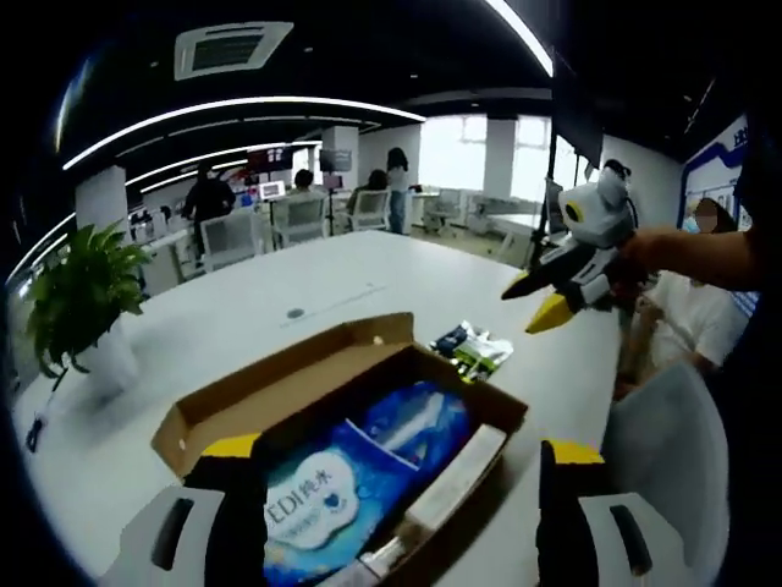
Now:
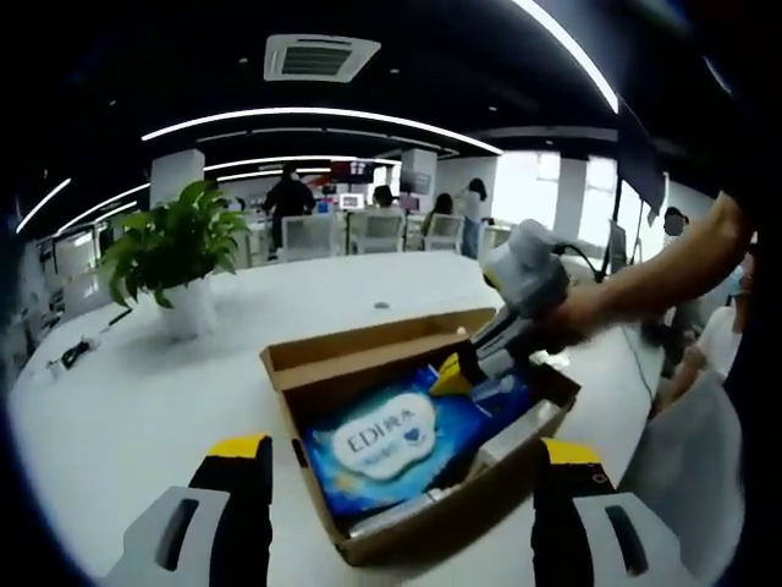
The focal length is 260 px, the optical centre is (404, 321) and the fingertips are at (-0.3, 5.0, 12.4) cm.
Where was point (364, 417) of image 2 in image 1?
[279, 484]
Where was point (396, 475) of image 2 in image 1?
[324, 543]
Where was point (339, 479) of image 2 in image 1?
[269, 551]
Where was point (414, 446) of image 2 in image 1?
[336, 512]
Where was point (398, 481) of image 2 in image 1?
[328, 549]
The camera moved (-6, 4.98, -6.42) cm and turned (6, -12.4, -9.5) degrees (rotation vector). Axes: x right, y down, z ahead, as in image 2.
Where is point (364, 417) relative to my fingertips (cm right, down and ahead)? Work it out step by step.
In image 1: (279, 484)
Lens distortion: too large to triangulate
Depth by eye ≈ 25.9 cm
Right of the camera ≈ -4.2 cm
Down from the camera ≈ 10.1 cm
From the fingertips = (right, down, depth) - fingertips = (-4.2, 10.1, 25.9) - (-0.3, 5.0, 12.4) = (-3.9, 5.1, 13.5) cm
If I closed now, would that point be between the fingertips? no
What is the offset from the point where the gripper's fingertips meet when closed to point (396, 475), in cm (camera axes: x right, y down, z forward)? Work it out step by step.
In image 1: (324, 543)
Lens distortion: too large to triangulate
Depth by eye ≈ 21.2 cm
Right of the camera ≈ -0.8 cm
Down from the camera ≈ 14.3 cm
From the fingertips = (right, down, depth) - fingertips = (-0.8, 14.3, 21.2) - (-0.3, 5.0, 12.4) = (-0.5, 9.3, 8.8) cm
If I closed now, would that point be between the fingertips? no
